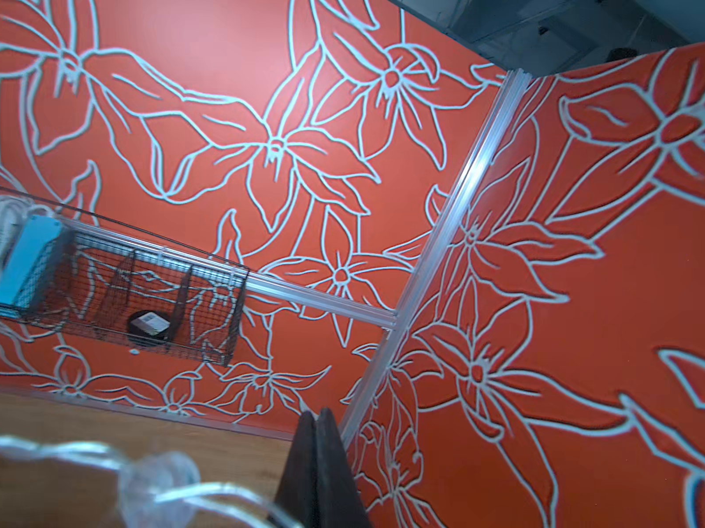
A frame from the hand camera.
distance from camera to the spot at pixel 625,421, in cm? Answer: 36.2 centimetres.
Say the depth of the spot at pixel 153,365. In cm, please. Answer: 65.7 centimetres.
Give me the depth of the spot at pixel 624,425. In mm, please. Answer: 362 millimetres.
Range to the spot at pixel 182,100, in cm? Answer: 48.4 centimetres.
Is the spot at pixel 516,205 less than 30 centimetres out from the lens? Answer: Nope.
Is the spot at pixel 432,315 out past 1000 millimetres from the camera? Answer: Nope.
